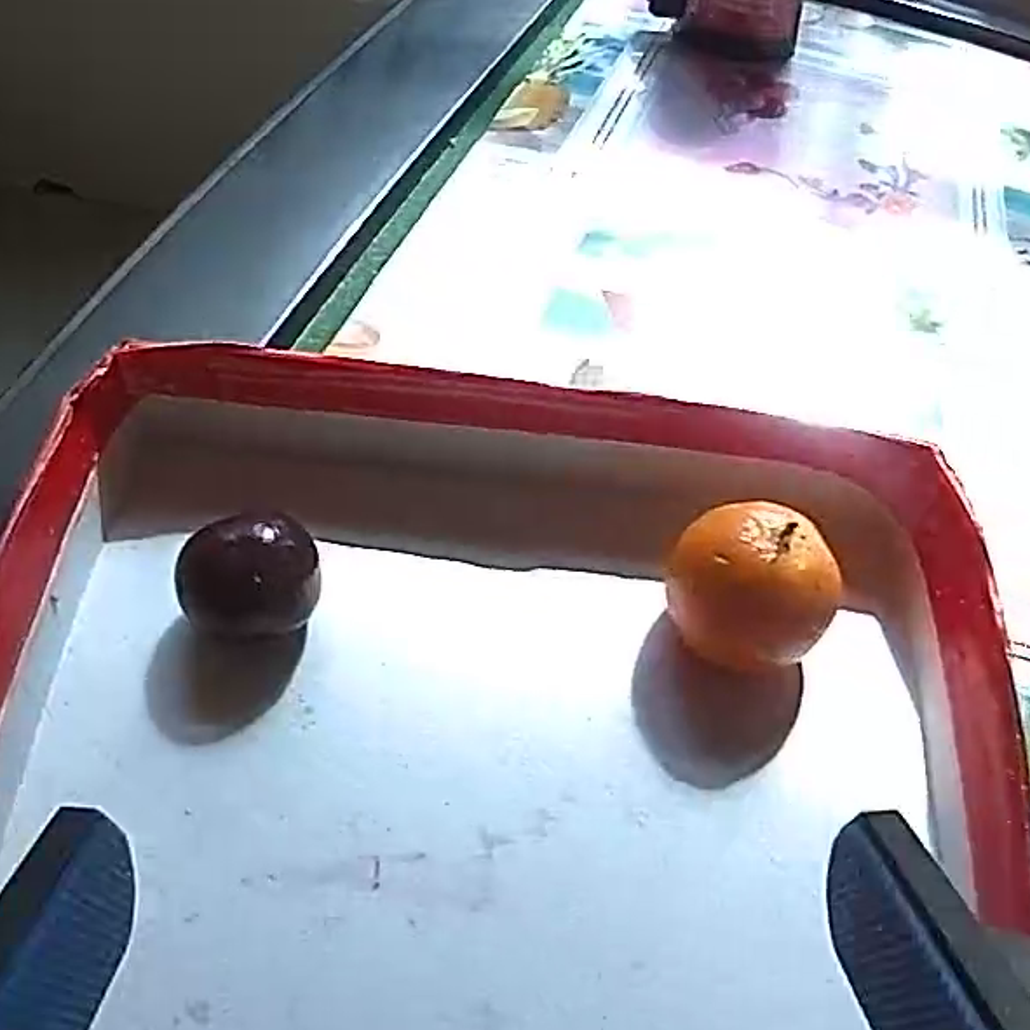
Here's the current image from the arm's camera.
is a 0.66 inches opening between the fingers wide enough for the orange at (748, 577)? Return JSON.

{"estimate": false}

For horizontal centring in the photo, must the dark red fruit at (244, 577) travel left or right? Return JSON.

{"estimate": "right"}

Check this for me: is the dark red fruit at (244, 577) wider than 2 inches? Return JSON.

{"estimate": false}

